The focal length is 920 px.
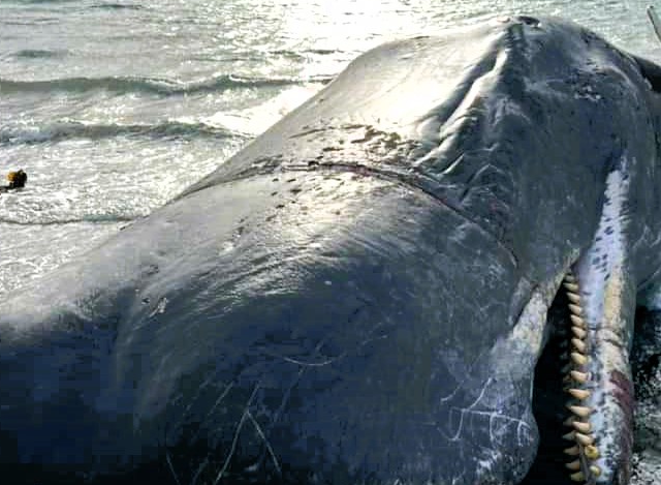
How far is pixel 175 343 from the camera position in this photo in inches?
103

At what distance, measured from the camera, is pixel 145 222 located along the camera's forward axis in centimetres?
328

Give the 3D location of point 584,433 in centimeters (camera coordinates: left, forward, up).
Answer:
(-90, 325, -68)

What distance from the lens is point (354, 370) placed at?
2.64 metres

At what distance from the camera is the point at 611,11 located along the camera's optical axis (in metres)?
22.7

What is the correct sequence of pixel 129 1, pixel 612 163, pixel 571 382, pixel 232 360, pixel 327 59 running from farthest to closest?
1. pixel 129 1
2. pixel 327 59
3. pixel 612 163
4. pixel 571 382
5. pixel 232 360

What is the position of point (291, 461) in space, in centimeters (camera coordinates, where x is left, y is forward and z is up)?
(10, 251, -59)

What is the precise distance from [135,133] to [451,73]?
7366mm

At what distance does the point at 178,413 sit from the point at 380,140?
145 cm

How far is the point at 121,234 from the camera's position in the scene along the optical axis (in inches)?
128

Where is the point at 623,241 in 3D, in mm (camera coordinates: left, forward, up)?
(-1329, 4133, 5)

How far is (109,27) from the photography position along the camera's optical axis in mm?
22740

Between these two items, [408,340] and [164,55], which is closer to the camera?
[408,340]

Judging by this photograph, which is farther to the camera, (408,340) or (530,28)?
(530,28)

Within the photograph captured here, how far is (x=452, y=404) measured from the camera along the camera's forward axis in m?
2.81

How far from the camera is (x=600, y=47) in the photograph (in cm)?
500

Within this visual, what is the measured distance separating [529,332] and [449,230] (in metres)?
0.48

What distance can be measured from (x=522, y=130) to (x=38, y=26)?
2170cm

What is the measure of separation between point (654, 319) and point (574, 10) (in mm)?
20332

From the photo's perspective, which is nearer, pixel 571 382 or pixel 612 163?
pixel 571 382

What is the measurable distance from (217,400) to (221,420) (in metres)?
0.05

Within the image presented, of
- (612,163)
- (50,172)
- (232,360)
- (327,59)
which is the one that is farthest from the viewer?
(327,59)

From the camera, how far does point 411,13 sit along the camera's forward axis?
24.9 metres
